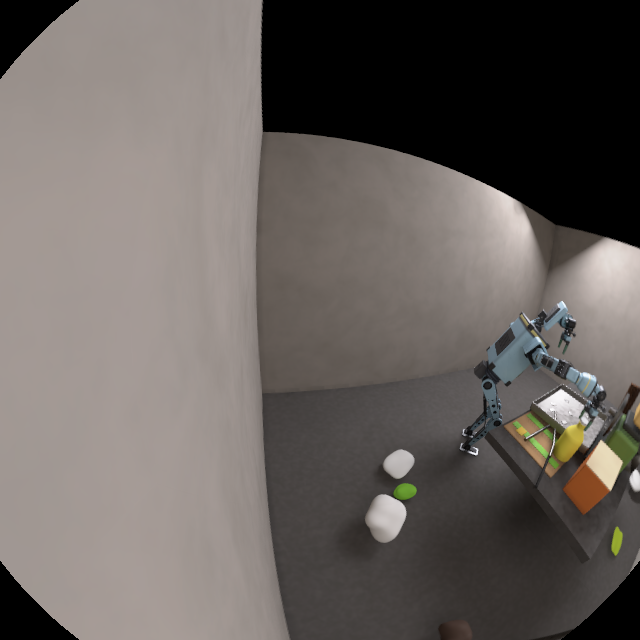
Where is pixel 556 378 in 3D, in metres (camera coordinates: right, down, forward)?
(4.019, 0.994, 2.604)

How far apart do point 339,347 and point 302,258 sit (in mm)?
968

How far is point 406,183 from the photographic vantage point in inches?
74.41

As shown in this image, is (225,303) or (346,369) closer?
(225,303)

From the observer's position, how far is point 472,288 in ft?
8.236

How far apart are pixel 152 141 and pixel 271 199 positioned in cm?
184.1

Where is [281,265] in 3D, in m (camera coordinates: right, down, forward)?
(-0.325, -0.460, 1.983)

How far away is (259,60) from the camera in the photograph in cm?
54.7

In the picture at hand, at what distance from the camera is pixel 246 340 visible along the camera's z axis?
3.441 ft

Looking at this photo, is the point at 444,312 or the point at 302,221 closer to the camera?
the point at 302,221

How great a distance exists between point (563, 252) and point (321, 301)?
13.510 feet

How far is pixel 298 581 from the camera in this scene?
2.620 feet

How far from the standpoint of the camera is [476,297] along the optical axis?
8.461 ft

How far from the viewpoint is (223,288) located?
0.510 m

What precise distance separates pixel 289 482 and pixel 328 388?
1.231 m

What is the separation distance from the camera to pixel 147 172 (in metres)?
0.130

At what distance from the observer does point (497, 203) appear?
2.132m

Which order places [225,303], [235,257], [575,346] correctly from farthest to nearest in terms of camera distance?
[575,346]
[235,257]
[225,303]

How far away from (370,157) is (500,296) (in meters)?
2.512

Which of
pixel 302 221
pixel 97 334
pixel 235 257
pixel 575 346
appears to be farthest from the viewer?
pixel 575 346

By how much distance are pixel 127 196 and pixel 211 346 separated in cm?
31.0

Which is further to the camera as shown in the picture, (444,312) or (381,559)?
(444,312)

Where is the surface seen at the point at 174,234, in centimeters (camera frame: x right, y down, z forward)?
(-15.2, -8.9, 21.0)
